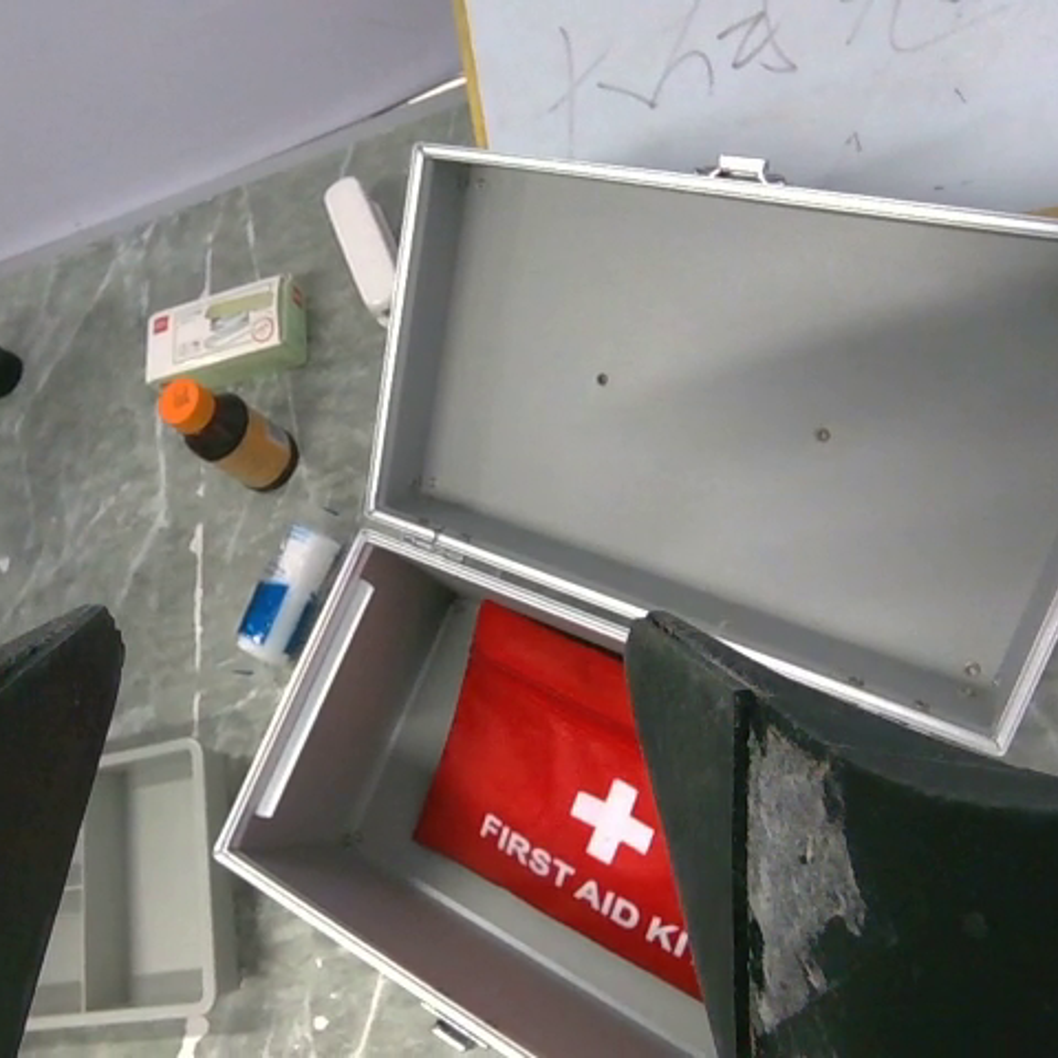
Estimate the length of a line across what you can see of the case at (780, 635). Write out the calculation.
Actual size ≈ 24.9 cm
Edge pixels: (366, 517), (1025, 706)
Size in the image = sqrt((1025 - 366)^2 + (706 - 517)^2) = 686 px
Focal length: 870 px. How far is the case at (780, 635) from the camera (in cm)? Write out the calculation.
Depth = focal length * actual size / size in the image = 870 * 24.9 / 686 = 31.6 cm
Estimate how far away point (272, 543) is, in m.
0.557
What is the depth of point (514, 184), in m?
0.354
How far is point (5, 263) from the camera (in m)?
0.765
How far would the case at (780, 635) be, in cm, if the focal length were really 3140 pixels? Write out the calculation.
Depth = focal length * actual size / size in the image = 3140 * 24.9 / 686 = 114.0 cm
